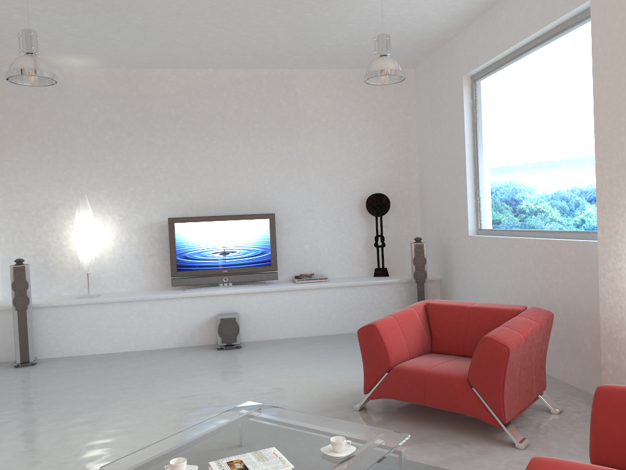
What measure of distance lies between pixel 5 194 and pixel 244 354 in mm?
3633

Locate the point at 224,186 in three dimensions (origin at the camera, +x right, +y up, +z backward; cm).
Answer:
(-118, 64, -719)

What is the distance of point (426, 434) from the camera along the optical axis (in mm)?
3610

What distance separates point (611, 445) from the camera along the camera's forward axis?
2254mm

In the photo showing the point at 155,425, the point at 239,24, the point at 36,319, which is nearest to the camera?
the point at 155,425

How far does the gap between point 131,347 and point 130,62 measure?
347 cm

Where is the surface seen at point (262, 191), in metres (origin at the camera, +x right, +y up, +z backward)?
(-0.68, 0.58, -7.28)

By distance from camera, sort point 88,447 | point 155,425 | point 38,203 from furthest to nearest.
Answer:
point 38,203 → point 155,425 → point 88,447

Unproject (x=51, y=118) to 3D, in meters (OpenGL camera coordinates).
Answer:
(-3.29, 1.46, -6.81)

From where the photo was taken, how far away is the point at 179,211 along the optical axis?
7097 mm

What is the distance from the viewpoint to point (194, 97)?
710 centimetres

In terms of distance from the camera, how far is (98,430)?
3958 millimetres

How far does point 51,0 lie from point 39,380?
3.58 metres

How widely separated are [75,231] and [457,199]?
461cm

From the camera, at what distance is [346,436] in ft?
9.58

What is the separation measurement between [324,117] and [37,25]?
356 cm

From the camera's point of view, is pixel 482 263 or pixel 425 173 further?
pixel 425 173

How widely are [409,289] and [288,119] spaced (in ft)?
9.12

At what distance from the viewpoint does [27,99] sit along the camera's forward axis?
22.2 ft

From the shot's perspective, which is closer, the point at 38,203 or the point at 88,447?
the point at 88,447

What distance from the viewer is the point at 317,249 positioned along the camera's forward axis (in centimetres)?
742

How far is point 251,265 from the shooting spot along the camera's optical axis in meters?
7.03
